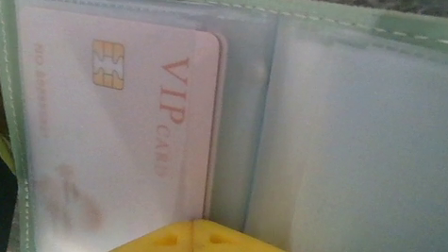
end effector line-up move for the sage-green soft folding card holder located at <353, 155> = 1.3 inches to the right and 1.1 inches up.
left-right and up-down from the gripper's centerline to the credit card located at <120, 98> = 0.7 inches to the left and 1.2 inches up.
